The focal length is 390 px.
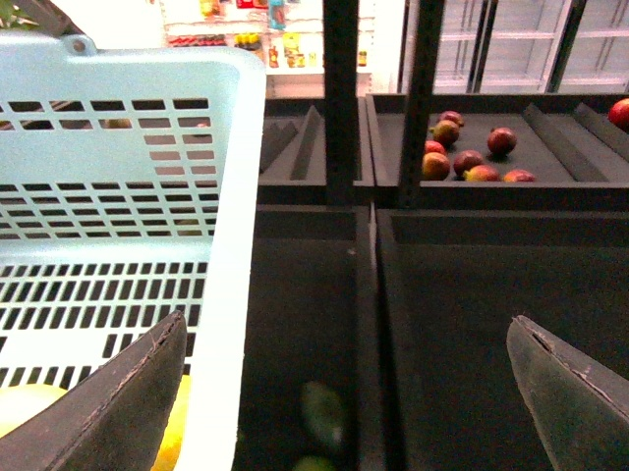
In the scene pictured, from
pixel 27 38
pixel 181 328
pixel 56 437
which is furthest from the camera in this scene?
pixel 27 38

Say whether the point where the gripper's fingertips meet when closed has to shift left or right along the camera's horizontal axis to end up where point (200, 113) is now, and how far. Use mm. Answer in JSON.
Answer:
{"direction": "left", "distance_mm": 92}

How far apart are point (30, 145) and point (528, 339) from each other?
1.171 feet

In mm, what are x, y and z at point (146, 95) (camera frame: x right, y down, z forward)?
(-120, -104, 278)

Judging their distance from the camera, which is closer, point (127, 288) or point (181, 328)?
point (181, 328)

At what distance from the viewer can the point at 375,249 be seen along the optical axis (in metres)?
0.779

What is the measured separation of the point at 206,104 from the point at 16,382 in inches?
10.56

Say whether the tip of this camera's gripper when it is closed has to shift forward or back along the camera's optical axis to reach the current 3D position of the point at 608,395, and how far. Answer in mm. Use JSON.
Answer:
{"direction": "back", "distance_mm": 29}

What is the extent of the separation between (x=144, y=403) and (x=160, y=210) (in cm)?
31.0

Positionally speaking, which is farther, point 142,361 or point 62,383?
point 62,383

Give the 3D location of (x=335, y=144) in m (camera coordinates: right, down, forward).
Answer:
(0.039, -0.179, 0.732)

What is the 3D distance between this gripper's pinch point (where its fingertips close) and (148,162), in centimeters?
27.2

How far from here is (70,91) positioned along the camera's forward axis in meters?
0.274

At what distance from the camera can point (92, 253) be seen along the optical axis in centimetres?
38.5

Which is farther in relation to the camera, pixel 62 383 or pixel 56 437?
pixel 62 383

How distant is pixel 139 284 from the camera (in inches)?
14.85

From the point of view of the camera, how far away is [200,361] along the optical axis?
15.0 cm

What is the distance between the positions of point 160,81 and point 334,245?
552 millimetres

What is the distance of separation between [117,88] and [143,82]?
0.020m

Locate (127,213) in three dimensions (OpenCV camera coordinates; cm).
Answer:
(-17.4, -2.5, 36.1)

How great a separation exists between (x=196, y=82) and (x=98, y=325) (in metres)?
0.230

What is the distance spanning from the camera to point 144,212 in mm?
365

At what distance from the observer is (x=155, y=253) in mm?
385

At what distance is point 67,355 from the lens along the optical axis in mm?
323

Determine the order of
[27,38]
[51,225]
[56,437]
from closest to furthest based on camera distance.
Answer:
[56,437] < [27,38] < [51,225]

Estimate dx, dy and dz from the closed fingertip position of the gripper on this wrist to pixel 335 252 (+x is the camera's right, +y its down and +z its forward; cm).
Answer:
(3.3, 0.2, 67.3)

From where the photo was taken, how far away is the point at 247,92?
252 mm
